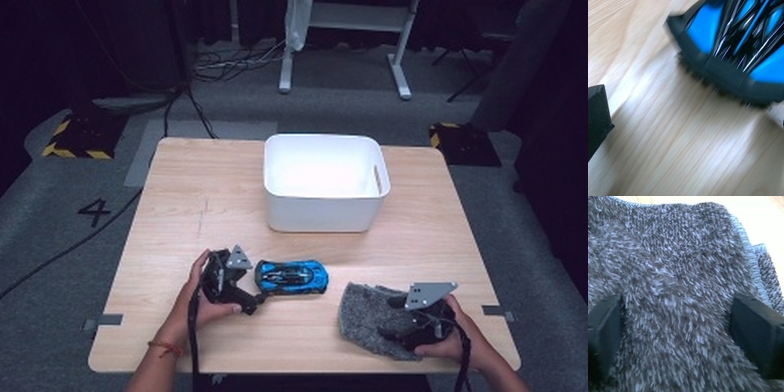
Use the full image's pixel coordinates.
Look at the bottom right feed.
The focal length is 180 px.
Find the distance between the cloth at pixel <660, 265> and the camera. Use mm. 99
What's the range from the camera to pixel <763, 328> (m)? 0.074
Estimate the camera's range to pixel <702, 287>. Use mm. 98
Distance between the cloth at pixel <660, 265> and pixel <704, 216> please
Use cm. 5.0
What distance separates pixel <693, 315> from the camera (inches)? 3.4
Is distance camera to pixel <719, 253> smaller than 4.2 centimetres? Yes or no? no
